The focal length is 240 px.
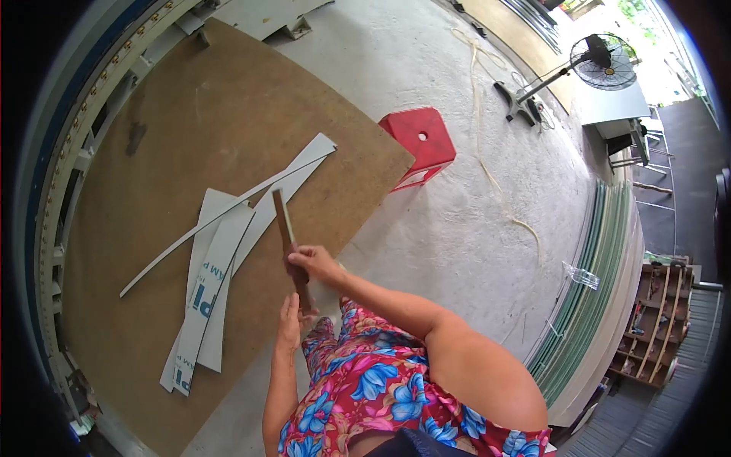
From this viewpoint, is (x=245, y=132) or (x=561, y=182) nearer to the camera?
(x=245, y=132)

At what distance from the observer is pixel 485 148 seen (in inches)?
53.19

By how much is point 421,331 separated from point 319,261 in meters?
0.23

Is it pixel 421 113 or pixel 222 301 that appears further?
pixel 421 113

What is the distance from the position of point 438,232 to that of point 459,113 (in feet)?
2.56

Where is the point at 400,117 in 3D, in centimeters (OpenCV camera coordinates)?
(10.3, -42.2, 81.3)

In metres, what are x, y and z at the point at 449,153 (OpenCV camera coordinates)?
(0.299, -0.300, 0.860)

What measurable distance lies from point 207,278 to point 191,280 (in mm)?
62

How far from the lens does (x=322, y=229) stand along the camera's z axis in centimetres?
64.8

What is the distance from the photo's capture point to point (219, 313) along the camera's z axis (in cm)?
54.8

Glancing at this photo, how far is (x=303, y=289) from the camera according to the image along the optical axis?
0.45 m

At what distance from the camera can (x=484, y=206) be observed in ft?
4.45

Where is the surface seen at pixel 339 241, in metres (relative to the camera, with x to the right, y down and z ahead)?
(-0.095, 0.034, 0.669)

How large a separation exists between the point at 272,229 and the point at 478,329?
1.35 metres

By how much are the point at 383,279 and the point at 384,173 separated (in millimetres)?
666

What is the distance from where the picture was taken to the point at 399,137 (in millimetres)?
826

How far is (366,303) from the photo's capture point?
16.35 inches

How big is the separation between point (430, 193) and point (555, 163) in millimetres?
1246

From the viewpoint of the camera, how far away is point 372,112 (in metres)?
1.23

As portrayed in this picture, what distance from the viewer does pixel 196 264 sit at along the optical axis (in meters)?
0.52

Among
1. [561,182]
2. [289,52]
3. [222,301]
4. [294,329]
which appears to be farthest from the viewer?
[561,182]

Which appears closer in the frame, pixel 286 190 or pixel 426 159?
pixel 286 190

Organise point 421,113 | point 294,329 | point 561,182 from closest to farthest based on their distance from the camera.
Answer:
point 294,329, point 421,113, point 561,182
